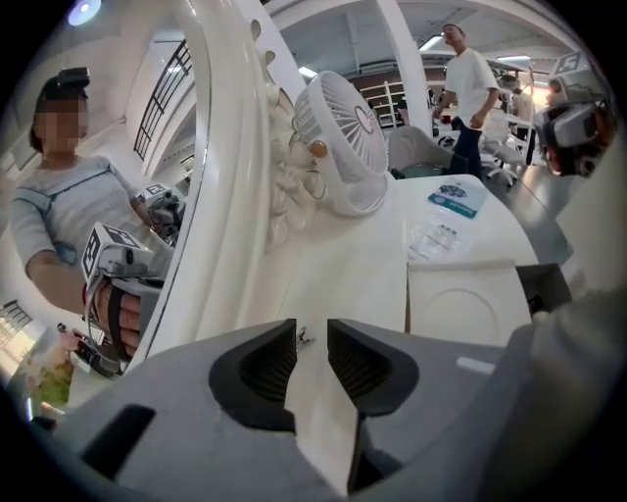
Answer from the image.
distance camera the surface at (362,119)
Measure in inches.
5.6
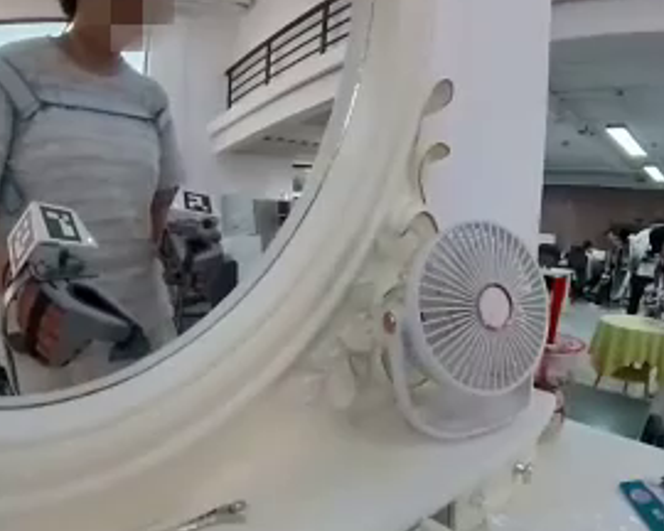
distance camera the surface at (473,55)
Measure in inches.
16.9
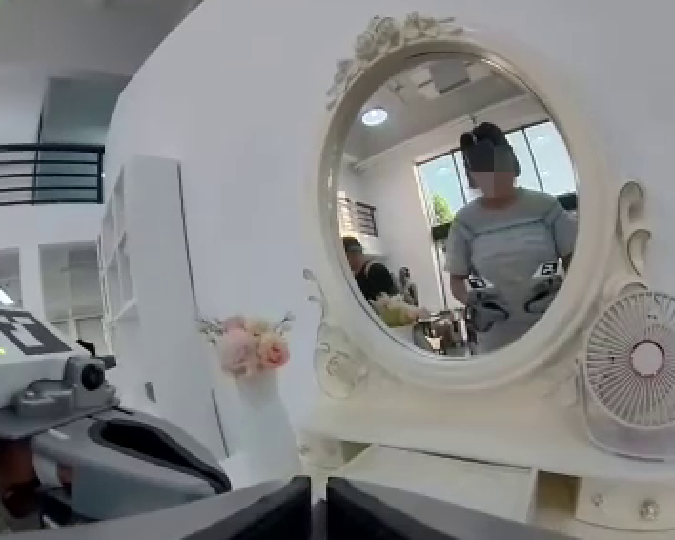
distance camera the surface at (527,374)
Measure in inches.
14.8
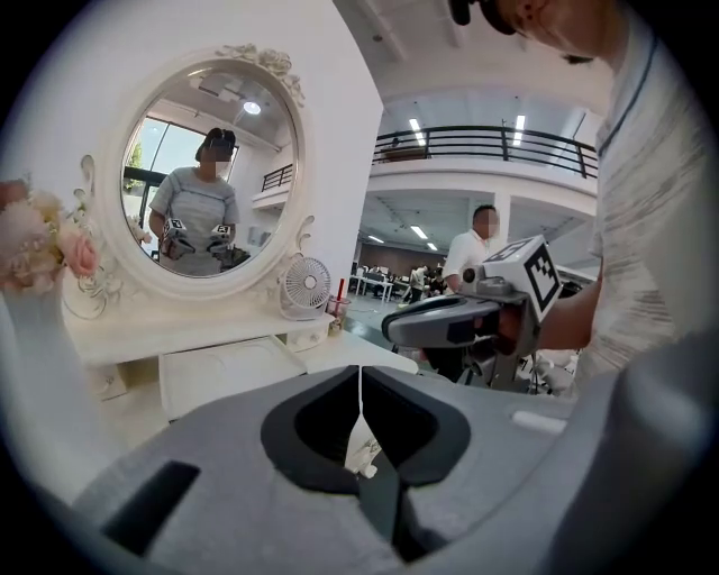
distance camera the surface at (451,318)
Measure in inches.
5.1
